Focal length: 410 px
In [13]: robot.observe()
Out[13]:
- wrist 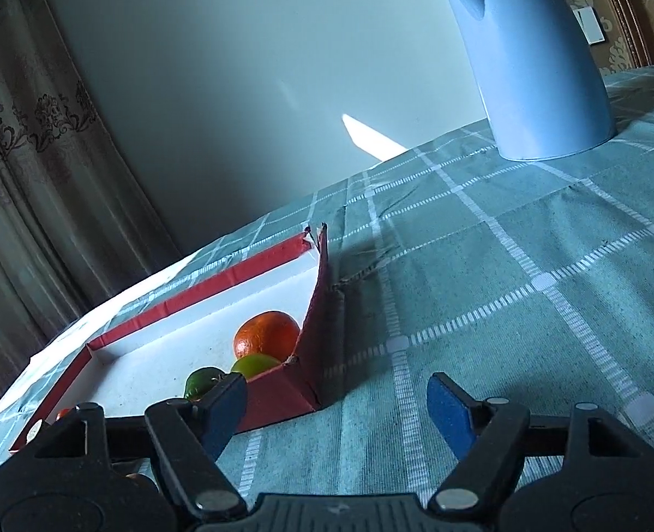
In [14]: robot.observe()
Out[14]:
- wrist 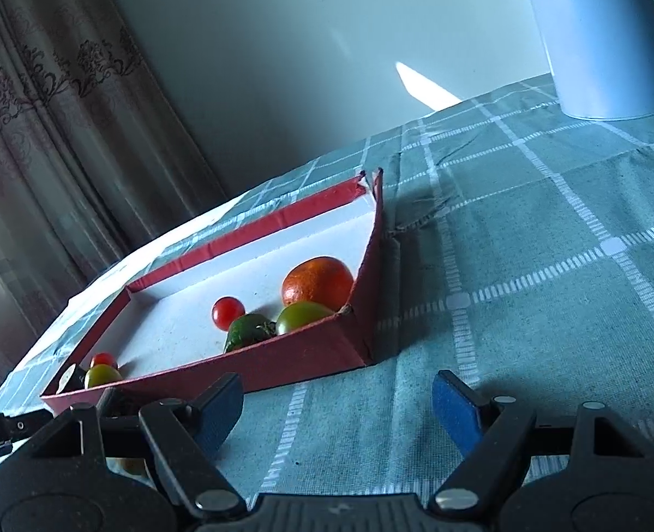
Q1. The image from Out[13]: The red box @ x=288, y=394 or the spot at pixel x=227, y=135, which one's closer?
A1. the red box @ x=288, y=394

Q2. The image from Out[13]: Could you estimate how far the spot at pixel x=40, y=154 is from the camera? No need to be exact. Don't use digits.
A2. forty-two inches

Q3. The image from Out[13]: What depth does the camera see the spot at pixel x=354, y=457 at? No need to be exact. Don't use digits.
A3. six inches

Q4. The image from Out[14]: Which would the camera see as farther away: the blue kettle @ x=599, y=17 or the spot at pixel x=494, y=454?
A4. the blue kettle @ x=599, y=17

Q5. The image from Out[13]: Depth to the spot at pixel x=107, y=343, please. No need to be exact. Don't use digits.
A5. seventeen inches

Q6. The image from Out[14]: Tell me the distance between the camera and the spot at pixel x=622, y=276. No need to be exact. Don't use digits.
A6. six inches

